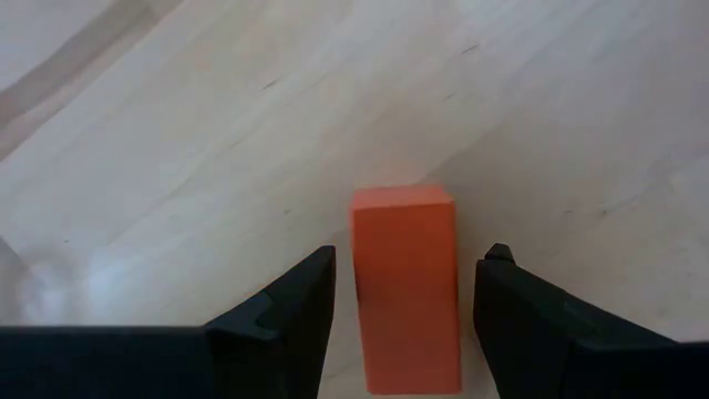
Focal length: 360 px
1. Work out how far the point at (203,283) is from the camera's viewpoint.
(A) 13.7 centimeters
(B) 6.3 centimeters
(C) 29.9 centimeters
A
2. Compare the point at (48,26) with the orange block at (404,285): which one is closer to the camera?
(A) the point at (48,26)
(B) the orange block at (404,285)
B
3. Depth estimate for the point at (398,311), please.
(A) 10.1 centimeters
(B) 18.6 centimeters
A
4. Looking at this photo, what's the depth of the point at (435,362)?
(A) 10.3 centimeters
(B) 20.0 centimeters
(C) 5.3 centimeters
A
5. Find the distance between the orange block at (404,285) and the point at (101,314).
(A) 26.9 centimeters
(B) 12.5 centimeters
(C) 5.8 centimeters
B
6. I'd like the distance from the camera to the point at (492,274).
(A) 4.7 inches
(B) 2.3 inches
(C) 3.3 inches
C
